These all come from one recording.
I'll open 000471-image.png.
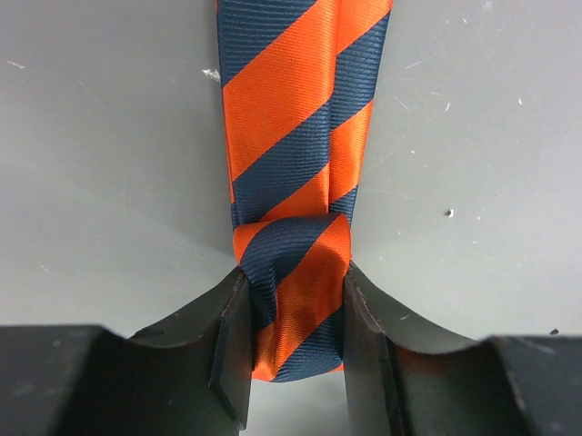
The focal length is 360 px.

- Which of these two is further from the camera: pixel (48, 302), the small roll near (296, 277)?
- Pixel (48, 302).
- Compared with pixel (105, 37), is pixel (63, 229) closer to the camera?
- No.
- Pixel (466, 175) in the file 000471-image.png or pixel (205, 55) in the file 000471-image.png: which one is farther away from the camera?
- Pixel (466, 175) in the file 000471-image.png.
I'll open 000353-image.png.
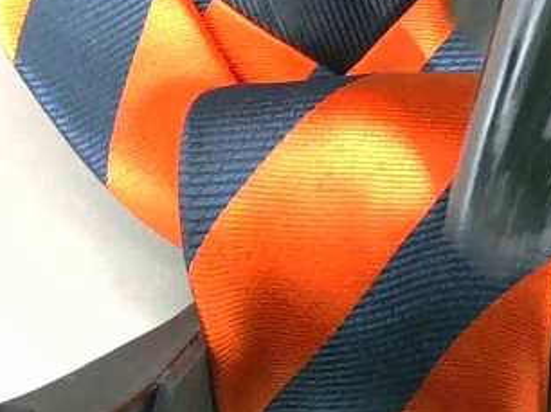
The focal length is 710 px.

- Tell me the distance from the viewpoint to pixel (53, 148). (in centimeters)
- 15.7 centimetres.
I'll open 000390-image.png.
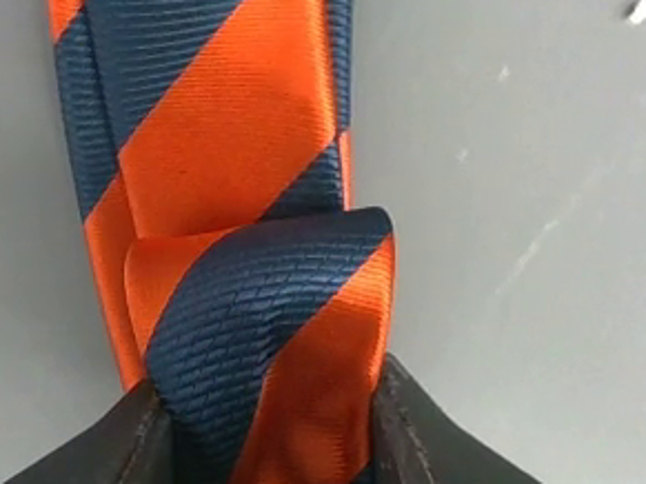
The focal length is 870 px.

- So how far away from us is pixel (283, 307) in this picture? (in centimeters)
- 11.7 centimetres.
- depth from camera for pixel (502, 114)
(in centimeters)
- 14.3 centimetres.
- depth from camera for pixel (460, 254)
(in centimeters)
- 15.1 centimetres.
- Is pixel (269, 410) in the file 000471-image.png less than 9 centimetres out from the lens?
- No.
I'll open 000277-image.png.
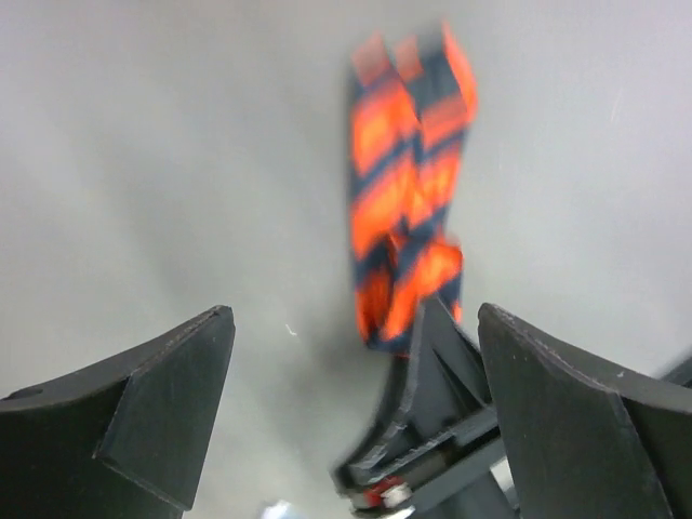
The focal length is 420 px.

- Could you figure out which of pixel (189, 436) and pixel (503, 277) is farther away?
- Pixel (503, 277).
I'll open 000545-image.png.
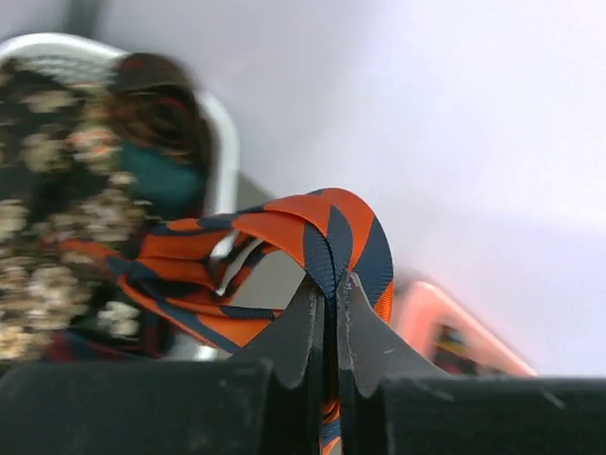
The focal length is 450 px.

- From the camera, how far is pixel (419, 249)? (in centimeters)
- 61.6 centimetres.
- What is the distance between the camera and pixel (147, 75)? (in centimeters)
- 46.4 centimetres.
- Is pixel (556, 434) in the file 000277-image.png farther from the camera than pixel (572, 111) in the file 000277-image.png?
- No.
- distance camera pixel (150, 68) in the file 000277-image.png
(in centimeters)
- 26.5 centimetres.
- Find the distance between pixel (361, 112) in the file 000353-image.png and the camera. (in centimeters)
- 10.0 centimetres.
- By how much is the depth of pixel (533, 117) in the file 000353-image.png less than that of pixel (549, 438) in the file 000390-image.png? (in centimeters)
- 8.3 centimetres.
